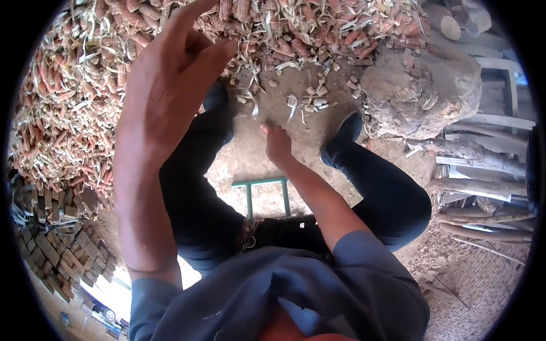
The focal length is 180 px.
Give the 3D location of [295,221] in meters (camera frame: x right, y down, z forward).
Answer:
(0.066, 0.153, 0.517)

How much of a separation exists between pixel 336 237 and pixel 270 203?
1.847ft

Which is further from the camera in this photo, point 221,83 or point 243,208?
point 243,208

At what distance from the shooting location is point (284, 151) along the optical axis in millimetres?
554

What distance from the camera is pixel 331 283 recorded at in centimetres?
19.5

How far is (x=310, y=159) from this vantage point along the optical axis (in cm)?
75.2

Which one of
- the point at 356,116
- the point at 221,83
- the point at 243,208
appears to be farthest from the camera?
the point at 243,208

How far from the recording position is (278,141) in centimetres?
56.7

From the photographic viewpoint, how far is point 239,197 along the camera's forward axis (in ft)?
2.630

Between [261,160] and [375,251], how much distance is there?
0.587 metres

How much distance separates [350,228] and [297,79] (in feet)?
1.857

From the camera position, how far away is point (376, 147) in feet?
2.468

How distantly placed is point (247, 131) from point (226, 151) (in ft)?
0.409

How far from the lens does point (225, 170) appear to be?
29.43 inches

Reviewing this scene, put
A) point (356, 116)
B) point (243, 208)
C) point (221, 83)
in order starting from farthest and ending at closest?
point (243, 208) > point (356, 116) > point (221, 83)

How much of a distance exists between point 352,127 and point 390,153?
0.327 metres

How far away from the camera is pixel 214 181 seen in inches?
30.08

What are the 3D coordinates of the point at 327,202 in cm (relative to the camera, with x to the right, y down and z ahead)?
(11.6, 6.8, 36.4)

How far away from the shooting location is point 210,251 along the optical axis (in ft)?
1.033

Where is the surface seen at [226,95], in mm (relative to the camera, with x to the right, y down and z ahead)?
(-179, -284, 593)

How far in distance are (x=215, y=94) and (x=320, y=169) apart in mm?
550
